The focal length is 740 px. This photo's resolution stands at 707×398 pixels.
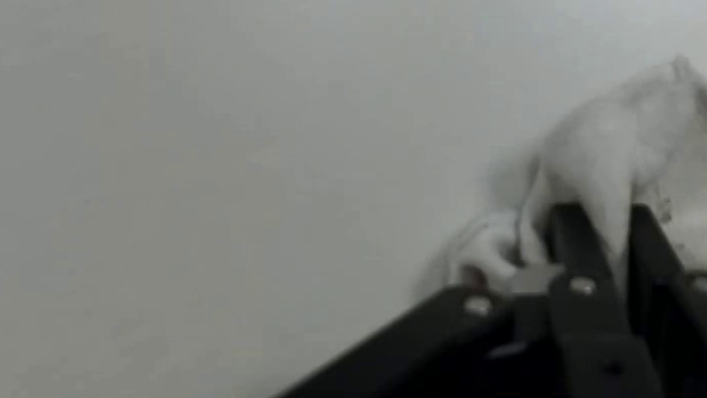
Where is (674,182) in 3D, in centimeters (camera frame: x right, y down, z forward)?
(7.2, -0.4, 16.0)

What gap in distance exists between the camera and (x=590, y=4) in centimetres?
17.4

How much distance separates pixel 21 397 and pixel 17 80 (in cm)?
6.5

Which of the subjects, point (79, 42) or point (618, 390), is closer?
point (618, 390)

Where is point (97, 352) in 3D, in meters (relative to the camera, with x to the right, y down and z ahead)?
(-0.052, 0.032, 0.166)

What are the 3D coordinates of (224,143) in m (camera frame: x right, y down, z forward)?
(-0.027, -0.012, 0.167)

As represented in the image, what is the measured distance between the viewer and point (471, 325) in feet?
0.372

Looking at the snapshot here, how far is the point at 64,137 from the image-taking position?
0.540 feet

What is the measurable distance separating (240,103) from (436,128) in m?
0.044

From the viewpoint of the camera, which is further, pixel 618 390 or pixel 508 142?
pixel 508 142

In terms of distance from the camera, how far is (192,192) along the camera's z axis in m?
0.167

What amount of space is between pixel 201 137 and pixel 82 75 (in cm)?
2.7

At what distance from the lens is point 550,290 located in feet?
0.407

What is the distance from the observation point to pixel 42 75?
164 millimetres

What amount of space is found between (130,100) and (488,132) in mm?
79

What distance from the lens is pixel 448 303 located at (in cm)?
12.0

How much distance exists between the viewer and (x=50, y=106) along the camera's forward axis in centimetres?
16.4

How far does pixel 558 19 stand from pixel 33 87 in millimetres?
116

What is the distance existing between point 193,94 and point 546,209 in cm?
8.1

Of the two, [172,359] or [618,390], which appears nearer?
[618,390]

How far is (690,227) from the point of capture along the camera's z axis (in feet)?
0.523
